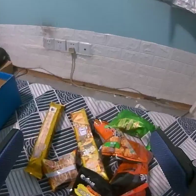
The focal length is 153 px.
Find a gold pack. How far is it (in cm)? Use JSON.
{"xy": [86, 146], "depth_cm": 33.2}
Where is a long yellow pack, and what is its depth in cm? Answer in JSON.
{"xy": [45, 138], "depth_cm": 35.1}
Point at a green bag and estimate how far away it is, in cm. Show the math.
Pixel: (131, 123)
Edge pixels: (129, 134), (139, 115)
Apparent span = √((139 - 129)² + (134 - 115)²) = 21 px
Actual span ≈ 5.5 cm
Depth = focal length × actual span / apparent span = 153 × 5.5 / 21 = 40.1 cm
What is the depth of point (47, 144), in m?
0.343
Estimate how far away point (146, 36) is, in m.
0.760
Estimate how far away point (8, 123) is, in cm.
41.1
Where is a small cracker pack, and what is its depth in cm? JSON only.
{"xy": [60, 171], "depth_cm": 27.6}
